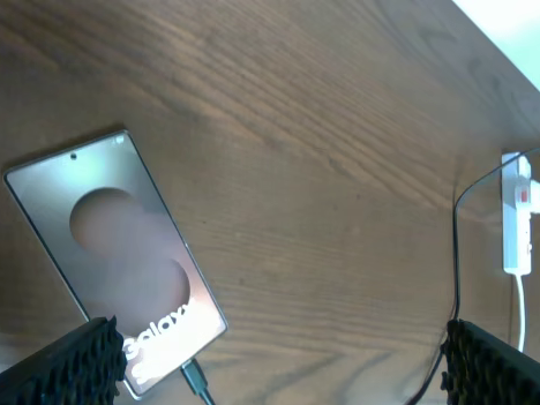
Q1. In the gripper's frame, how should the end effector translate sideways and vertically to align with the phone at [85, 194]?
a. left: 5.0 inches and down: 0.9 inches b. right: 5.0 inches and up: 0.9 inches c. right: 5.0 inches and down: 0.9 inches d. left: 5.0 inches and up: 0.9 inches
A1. a

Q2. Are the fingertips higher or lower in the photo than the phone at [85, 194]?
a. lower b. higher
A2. a

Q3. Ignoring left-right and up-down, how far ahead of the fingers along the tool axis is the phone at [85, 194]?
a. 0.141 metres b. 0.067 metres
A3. a

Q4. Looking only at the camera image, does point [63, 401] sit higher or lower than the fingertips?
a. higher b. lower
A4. b

